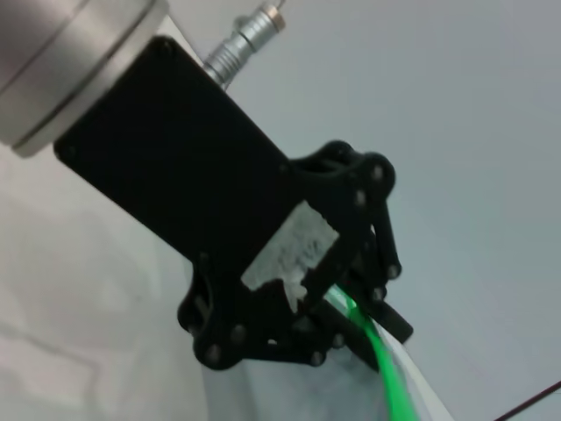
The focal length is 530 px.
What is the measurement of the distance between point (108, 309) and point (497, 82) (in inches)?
11.89

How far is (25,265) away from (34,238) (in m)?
0.021

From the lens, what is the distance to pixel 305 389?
351 mm

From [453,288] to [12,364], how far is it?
0.994 feet

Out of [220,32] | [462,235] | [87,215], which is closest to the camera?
[87,215]

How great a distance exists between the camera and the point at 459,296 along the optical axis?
16.06 inches

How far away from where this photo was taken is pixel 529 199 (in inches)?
14.43

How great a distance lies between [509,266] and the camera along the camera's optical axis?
0.379m

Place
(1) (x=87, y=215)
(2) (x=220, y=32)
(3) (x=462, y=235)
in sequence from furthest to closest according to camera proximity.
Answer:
(2) (x=220, y=32), (3) (x=462, y=235), (1) (x=87, y=215)

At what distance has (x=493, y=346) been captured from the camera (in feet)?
1.285

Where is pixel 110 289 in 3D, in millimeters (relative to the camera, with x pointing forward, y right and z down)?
(316, -104, 46)

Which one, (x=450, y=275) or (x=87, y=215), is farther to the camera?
(x=450, y=275)

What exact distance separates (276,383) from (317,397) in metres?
0.033

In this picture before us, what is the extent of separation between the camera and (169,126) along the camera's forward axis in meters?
0.138

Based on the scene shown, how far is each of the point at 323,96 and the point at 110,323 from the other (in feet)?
0.955

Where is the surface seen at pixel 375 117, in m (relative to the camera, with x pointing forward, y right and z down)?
(0.455, 0.076, -0.081)

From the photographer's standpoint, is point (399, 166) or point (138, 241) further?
point (399, 166)

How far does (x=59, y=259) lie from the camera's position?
1.016 feet

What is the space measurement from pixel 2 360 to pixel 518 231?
1.064ft

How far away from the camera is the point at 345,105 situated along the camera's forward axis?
478 millimetres

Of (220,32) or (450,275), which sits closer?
(450,275)

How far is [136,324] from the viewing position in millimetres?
309

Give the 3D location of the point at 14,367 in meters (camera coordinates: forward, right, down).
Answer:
(0.253, -0.129, 0.074)
